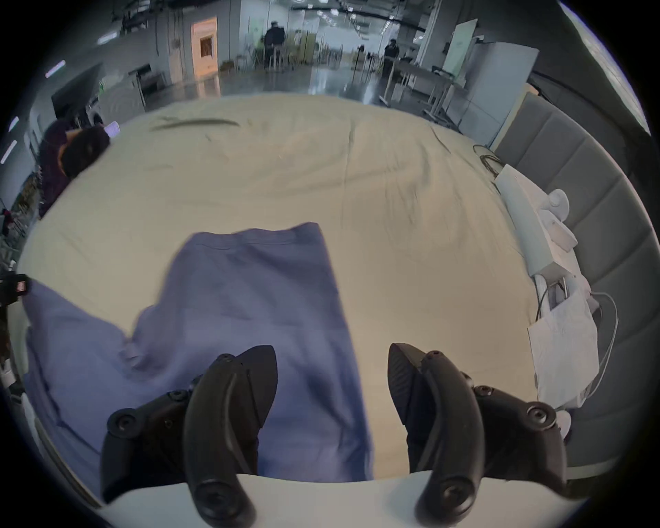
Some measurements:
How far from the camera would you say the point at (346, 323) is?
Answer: 163 mm
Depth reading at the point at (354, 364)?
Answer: 147 mm
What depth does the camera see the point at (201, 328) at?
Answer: 140 mm
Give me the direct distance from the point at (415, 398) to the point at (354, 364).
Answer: 81 mm
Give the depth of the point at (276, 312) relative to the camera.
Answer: 159 mm
